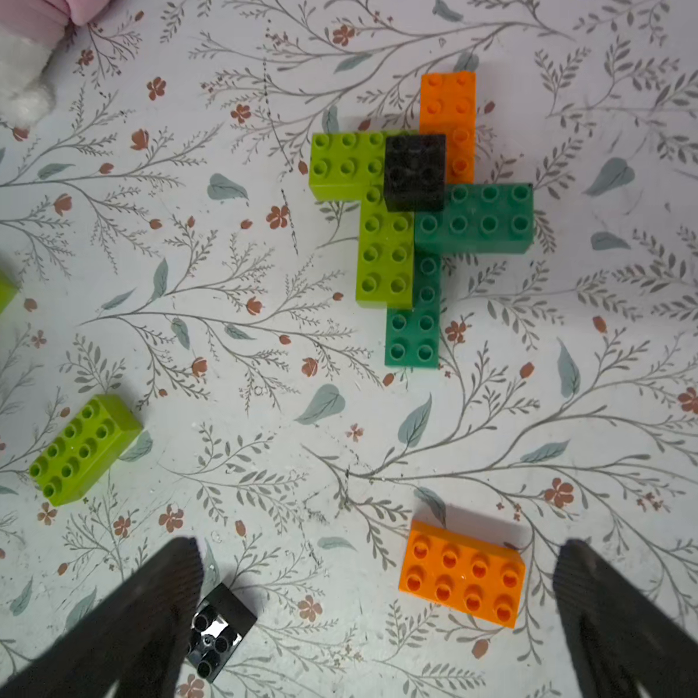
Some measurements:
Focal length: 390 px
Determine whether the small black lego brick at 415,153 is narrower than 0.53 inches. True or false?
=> false
